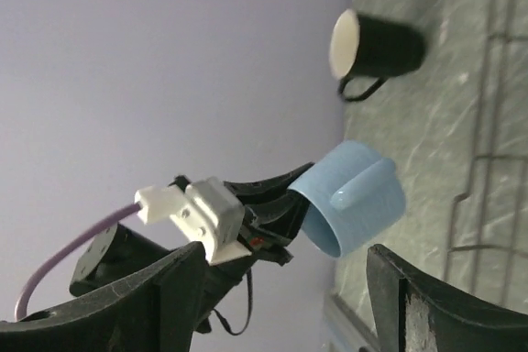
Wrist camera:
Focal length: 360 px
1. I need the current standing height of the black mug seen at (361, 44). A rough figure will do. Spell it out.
Eleven centimetres.
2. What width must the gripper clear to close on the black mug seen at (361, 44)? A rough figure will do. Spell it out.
Twelve centimetres.
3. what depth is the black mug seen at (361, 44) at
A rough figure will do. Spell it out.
Forty-five centimetres.
